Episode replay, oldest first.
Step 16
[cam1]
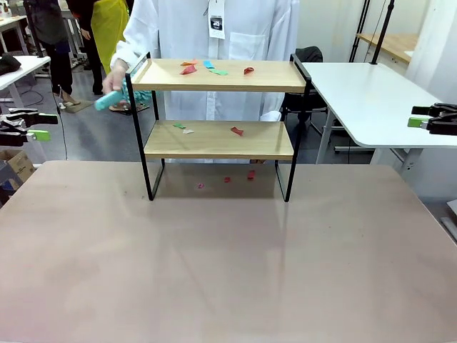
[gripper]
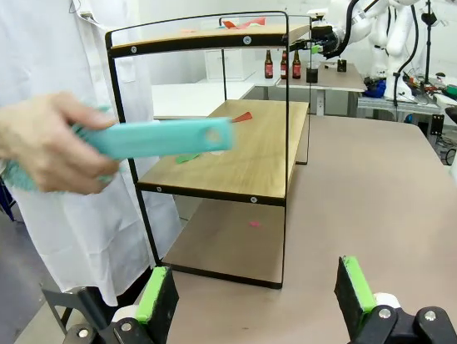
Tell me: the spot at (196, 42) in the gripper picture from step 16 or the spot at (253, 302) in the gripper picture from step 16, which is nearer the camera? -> Going with the spot at (196, 42) in the gripper picture from step 16.
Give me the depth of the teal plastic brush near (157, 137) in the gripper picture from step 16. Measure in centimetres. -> 25.2 centimeters, roughly.
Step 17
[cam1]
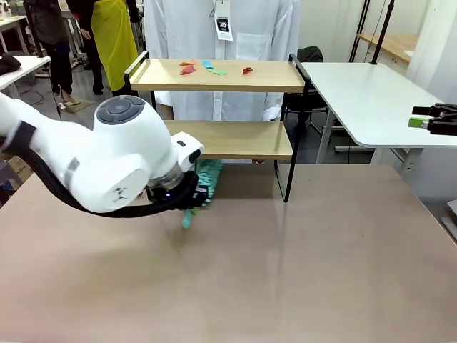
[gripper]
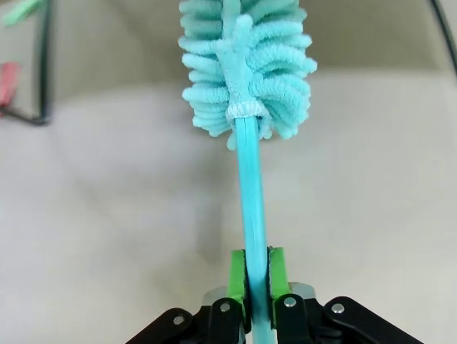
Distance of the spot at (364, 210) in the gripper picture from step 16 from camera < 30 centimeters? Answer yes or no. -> No.
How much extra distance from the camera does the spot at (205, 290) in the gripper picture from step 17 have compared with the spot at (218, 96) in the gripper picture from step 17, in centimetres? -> My estimate is 7.7 centimeters.
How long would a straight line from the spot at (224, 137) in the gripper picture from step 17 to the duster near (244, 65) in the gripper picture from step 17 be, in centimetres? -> Looks like 9.5 centimeters.
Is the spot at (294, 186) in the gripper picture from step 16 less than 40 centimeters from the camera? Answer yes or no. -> No.
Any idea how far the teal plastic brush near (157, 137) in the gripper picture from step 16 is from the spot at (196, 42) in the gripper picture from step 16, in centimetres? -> They're about 10.9 centimeters apart.
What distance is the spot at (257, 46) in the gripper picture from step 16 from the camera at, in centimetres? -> About 26.9 centimeters.
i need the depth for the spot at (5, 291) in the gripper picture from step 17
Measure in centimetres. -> The spot at (5, 291) in the gripper picture from step 17 sits about 19.3 centimeters away.
